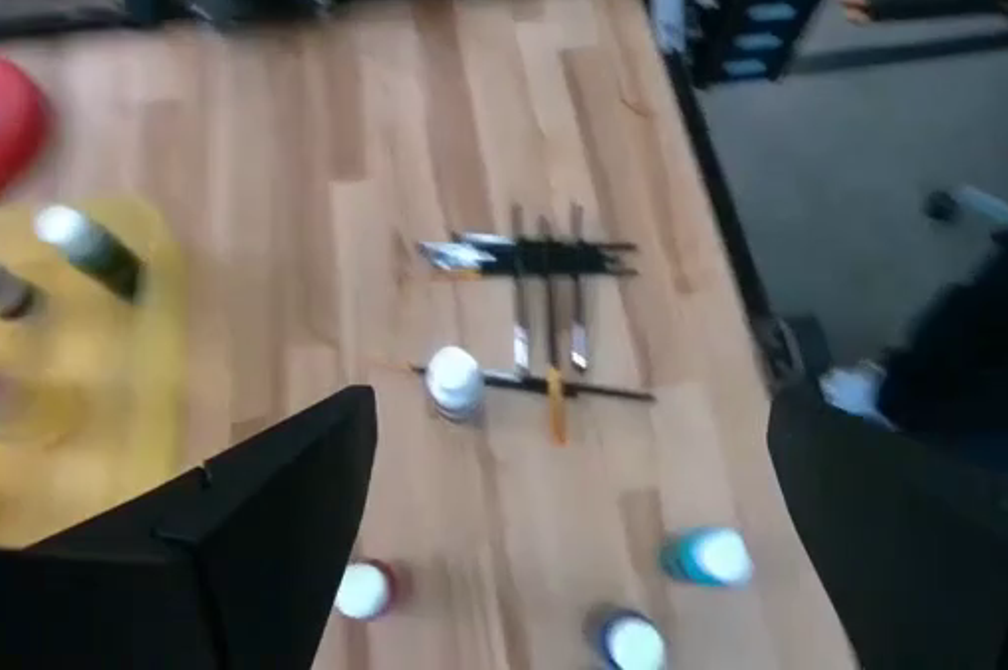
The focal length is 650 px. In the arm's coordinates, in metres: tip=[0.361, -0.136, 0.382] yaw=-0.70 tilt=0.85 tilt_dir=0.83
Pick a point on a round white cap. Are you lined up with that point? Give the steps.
Round white cap: pixel (723, 559)
Where the gripper would land if lowered straight down: (511, 611)
Gap right in the image ≈ 0.114 m
Gap up in the image ≈ 0.019 m
Image right, in the arm's axes = (cos(yaw), sin(yaw)) = (cos(-0.70), sin(-0.70)) = (0.765, -0.644)
Image up, in the arm's axes = (-sin(yaw), cos(yaw)) = (0.644, 0.765)
Move = gap right · image right + gap up · image up = 0.114 · (0.765, -0.644) + 0.019 · (0.644, 0.765) = (0.099, -0.059) m
Goal = tip + move = (0.361, -0.136) + (0.099, -0.059) = (0.460, -0.195) m
Length of the move = √(0.099² + (-0.059)²) = 0.115 m
Lined up (within 0.02 m)? 0.115 ≥ 0.02, so no
